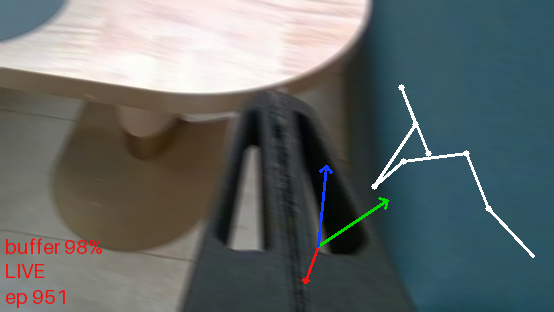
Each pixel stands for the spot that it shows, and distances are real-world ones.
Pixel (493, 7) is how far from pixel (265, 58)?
About 756 millimetres
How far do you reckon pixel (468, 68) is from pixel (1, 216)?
About 965 millimetres
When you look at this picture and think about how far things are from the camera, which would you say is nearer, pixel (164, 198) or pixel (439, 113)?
Pixel (439, 113)
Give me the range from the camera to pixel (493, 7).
About 916 millimetres
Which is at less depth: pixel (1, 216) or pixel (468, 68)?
Pixel (468, 68)
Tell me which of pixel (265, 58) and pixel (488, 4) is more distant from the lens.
Pixel (488, 4)
